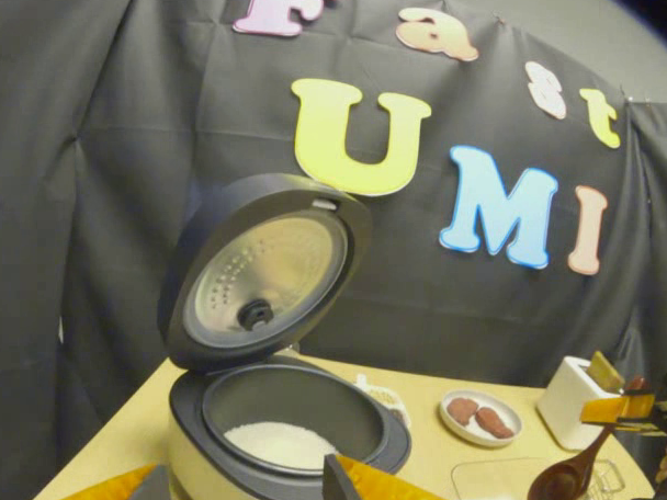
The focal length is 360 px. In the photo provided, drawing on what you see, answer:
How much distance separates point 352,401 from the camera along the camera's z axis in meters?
0.424

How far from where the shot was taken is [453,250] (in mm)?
908

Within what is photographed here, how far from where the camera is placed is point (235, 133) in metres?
0.815

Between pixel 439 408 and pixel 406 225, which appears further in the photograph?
pixel 406 225

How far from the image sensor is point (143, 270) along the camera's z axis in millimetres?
816

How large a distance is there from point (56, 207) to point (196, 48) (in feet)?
2.011

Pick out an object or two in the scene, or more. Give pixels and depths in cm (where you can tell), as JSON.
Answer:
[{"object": "clear glass container", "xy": [498, 481]}, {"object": "spoon", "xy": [565, 481]}, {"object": "rice cooker", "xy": [270, 477], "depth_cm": 24.2}]

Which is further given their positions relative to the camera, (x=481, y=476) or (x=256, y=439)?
(x=481, y=476)

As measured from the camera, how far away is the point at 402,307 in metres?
0.899

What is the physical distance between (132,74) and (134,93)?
75 millimetres

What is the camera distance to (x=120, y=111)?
29.19 inches

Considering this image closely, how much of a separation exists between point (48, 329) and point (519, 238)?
131.4 cm

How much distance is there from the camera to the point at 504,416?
2.269 ft

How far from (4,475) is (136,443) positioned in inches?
22.71

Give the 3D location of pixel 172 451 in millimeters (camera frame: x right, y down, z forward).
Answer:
(-172, 256, 300)

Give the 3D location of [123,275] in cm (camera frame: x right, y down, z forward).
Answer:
(-54.6, 6.3, 79.6)

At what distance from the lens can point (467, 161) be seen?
0.893 metres

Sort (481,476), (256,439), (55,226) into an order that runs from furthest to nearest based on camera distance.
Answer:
(55,226) > (481,476) > (256,439)
